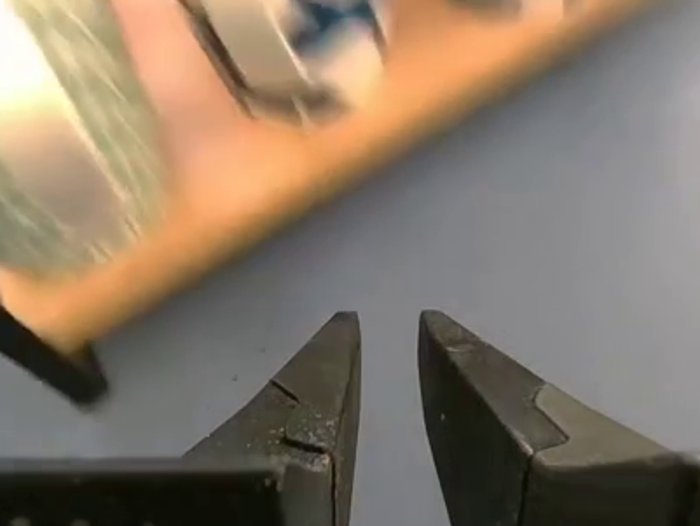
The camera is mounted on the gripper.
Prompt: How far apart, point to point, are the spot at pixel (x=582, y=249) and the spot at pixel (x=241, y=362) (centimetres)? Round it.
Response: 13 cm

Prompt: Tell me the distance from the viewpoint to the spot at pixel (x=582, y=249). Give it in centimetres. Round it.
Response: 20 cm

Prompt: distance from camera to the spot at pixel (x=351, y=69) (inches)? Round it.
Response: 8 in

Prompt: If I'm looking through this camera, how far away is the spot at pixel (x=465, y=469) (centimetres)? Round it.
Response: 8 cm

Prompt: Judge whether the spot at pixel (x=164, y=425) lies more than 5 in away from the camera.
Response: yep

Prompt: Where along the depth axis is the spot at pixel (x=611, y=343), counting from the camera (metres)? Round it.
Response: 0.18 m

